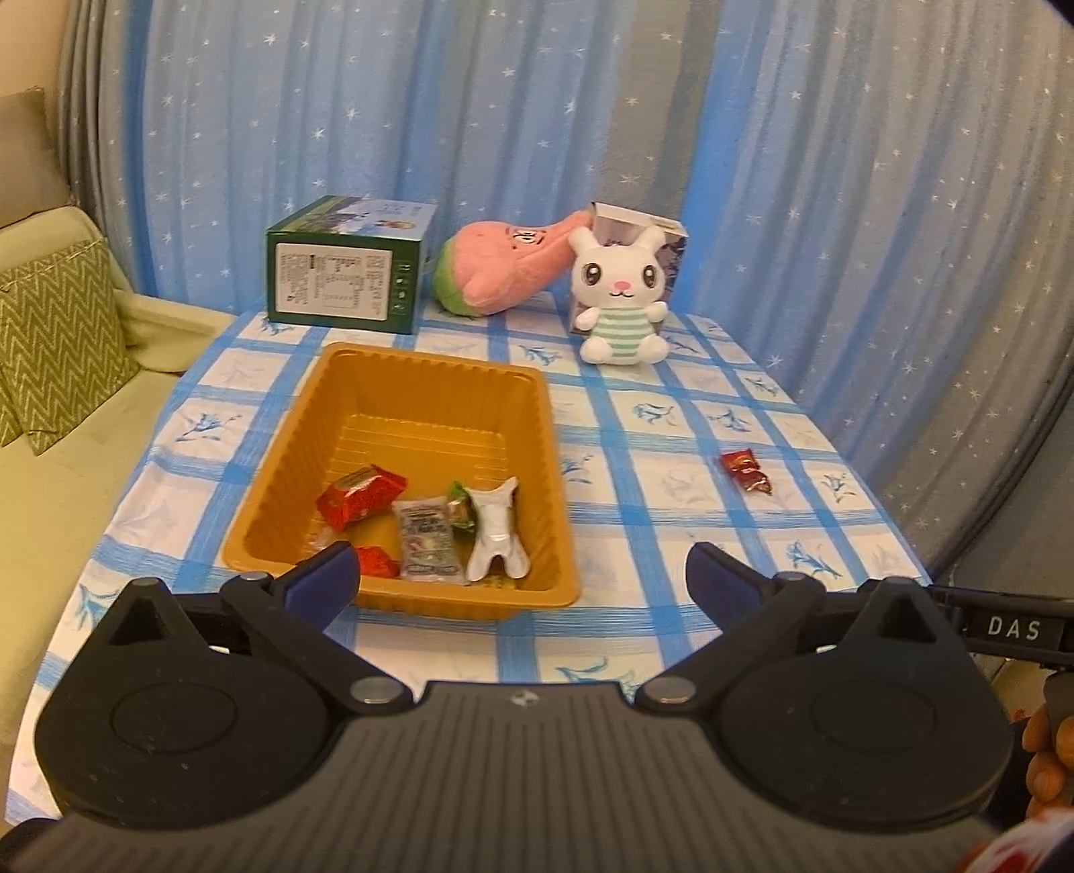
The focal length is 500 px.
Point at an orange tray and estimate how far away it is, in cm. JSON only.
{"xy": [417, 377], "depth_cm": 47.0}
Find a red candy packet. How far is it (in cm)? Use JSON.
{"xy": [746, 472], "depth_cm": 50.2}
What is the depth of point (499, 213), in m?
0.90
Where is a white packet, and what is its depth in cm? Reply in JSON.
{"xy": [499, 531], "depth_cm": 36.2}
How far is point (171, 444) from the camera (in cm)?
38.0
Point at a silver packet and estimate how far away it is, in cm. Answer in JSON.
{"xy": [427, 538], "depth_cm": 34.6}
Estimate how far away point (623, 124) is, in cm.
70.9
